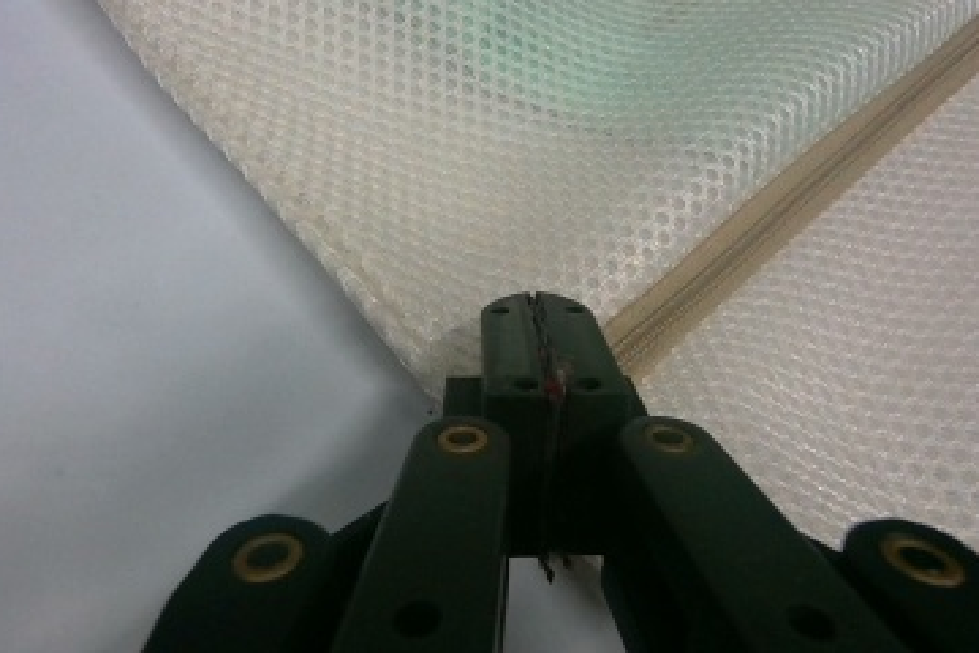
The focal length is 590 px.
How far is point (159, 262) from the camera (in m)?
0.116
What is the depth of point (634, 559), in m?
0.067
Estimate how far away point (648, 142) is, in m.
0.137
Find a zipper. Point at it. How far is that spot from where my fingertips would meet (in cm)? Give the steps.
Where the fingertips would meet: at (526, 366), depth ≈ 11.4 cm
Zipper: at (798, 191), depth ≈ 13.6 cm
Forward = object depth - fingertip depth = 13.6 - 11.4 = 2.2 cm
Right of the fingertips ≈ 6.5 cm
Down from the fingertips ≈ -3.9 cm
Straight-line distance = sqrt(forward^2 + right^2 + down^2) = sqrt(2.2^2 + 6.5^2 + (-3.9)^2) = 7.9 cm
